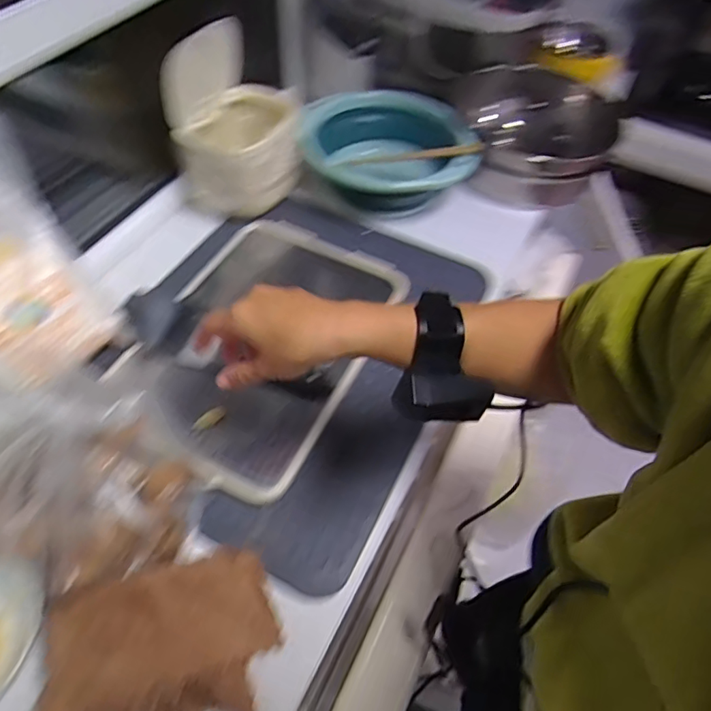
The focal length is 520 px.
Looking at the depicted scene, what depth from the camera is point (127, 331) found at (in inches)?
24.45

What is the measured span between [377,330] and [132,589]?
0.963 ft

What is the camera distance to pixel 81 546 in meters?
0.425

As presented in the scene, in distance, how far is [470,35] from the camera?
86.0cm

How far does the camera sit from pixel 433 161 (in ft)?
2.519

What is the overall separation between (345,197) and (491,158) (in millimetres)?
219

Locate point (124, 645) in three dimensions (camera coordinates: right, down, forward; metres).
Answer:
(-0.181, 0.228, 0.410)

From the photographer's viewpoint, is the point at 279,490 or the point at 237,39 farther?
the point at 237,39

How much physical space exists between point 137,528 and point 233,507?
96 millimetres

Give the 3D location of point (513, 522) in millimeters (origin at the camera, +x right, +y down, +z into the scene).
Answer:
(397, 417, 1308)

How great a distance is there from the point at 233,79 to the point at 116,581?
649 millimetres

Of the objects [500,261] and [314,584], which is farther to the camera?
[500,261]

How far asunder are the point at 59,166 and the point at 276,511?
60.4 cm

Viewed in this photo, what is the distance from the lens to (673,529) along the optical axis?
0.879ft

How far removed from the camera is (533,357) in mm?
383

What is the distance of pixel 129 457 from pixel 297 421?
0.538ft

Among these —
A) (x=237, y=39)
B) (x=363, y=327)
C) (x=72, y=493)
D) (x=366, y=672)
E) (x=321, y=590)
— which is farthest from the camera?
(x=237, y=39)

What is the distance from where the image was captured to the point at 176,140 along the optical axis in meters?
0.680

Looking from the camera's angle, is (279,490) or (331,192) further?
(331,192)

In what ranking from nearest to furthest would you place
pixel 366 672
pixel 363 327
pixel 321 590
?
pixel 363 327 < pixel 321 590 < pixel 366 672

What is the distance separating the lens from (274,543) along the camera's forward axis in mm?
501

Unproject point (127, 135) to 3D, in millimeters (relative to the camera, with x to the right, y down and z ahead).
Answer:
(-351, -337, 801)

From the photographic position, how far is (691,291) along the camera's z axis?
0.896ft
